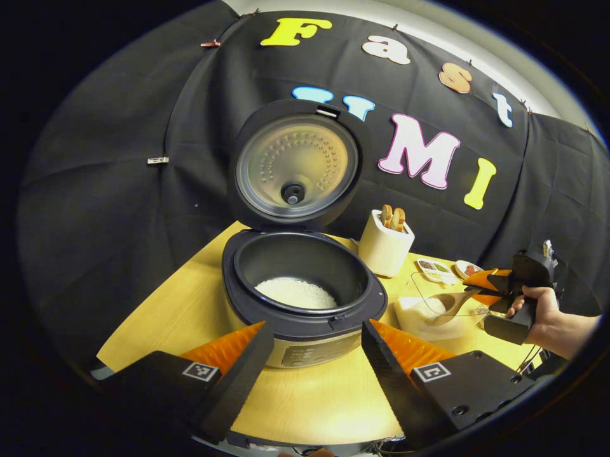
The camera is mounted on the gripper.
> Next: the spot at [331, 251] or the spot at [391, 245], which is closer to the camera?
the spot at [331, 251]
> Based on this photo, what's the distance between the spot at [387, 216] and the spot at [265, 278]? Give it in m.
0.387 metres
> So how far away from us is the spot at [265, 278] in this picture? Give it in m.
0.373 metres
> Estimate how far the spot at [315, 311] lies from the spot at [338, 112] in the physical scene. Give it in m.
0.305 metres
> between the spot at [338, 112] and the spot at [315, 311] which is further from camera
the spot at [338, 112]
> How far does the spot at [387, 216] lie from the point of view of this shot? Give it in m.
0.546 metres
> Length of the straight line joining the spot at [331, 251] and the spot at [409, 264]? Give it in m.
0.481 metres
